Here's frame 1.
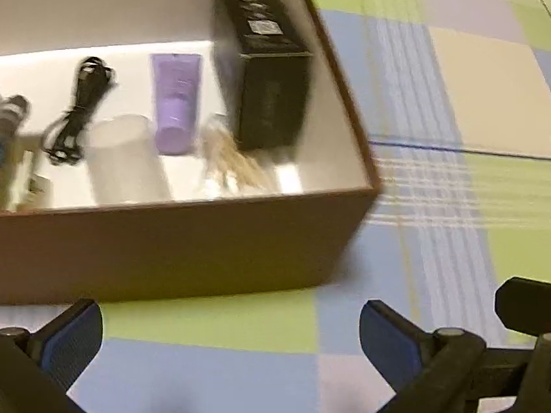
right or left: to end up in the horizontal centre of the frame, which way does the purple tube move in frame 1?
Right.
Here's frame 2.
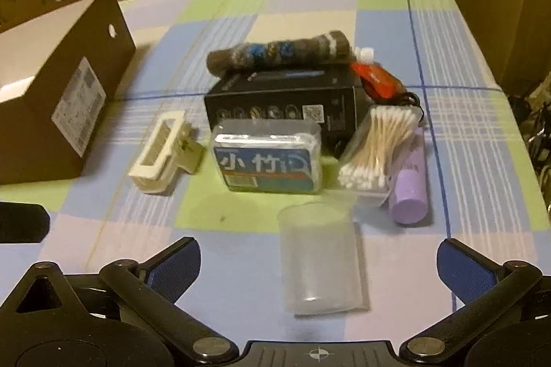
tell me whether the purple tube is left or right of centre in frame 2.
Right.
